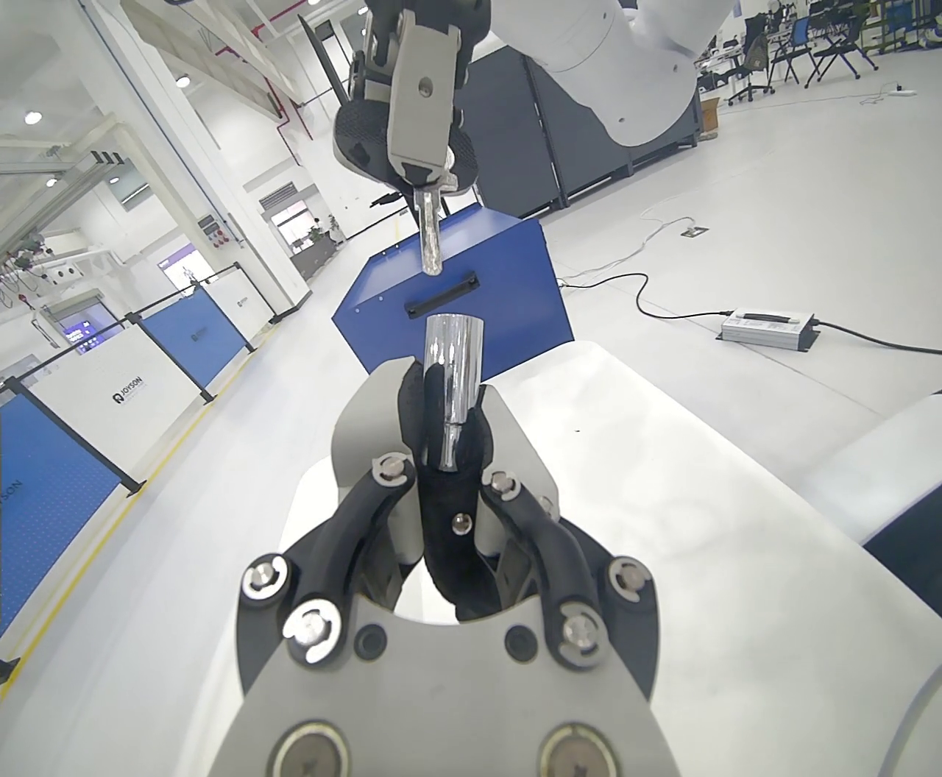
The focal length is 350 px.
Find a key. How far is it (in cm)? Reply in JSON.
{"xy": [430, 238], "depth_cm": 13.4}
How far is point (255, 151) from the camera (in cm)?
611.1
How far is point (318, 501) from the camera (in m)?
0.59
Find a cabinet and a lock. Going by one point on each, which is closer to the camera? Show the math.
Cabinet: pixel (508, 293), depth ≈ 64.7 cm
Lock: pixel (453, 347), depth ≈ 11.4 cm
Compare the depths: 11.4 < 64.7
Answer: lock
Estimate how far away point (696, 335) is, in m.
1.42
